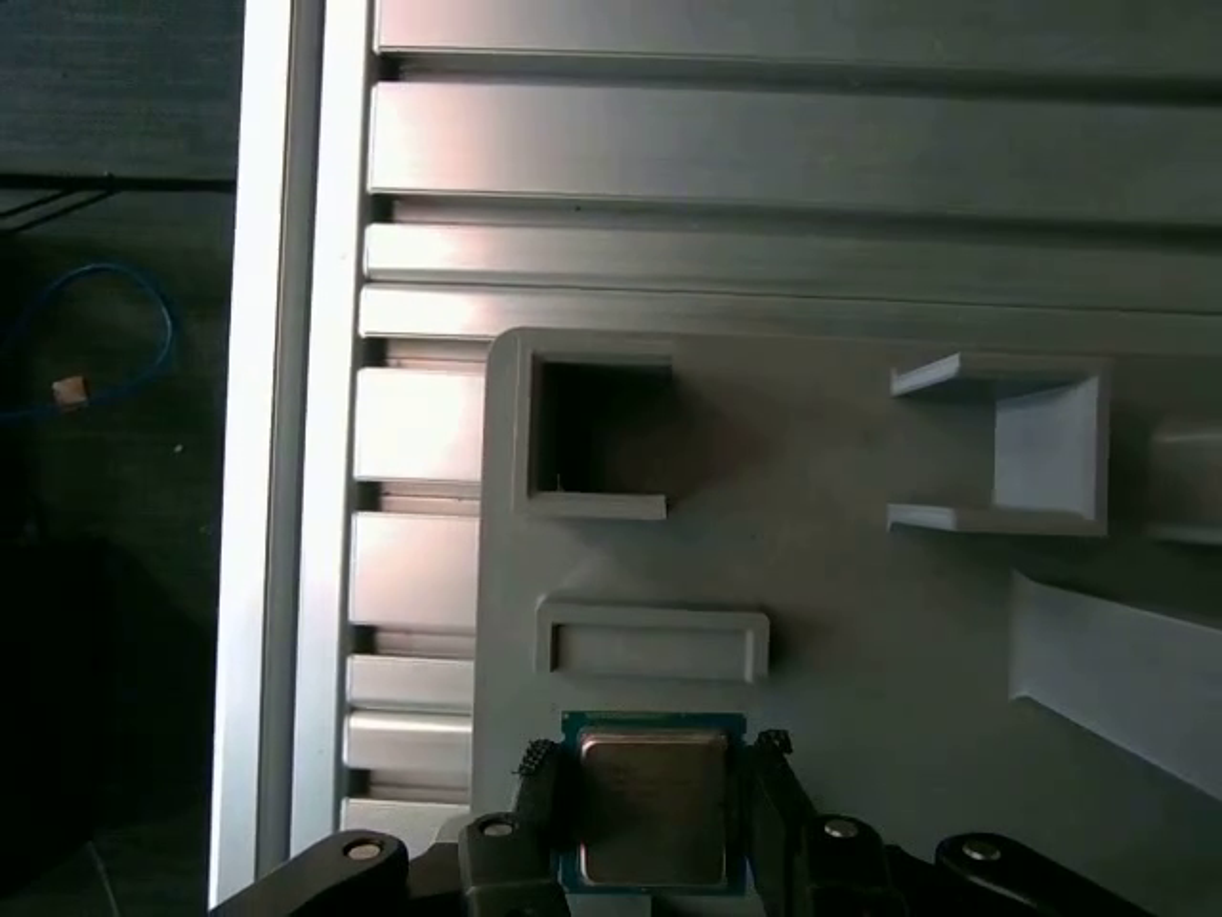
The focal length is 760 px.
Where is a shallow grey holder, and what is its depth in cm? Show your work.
Location: (1045, 402)
Opposite edges: (997, 531), (1002, 353)
Size in the image = √((1002 - 997)² + (531 - 353)²) = 178 px
True size ≈ 3.8 cm
Distance from the camera = focal length · true size / size in the image = 760 · 3.8 / 178 = 16.2 cm
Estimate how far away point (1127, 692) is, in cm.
15.6
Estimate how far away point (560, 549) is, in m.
0.202
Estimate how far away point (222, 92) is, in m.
1.094
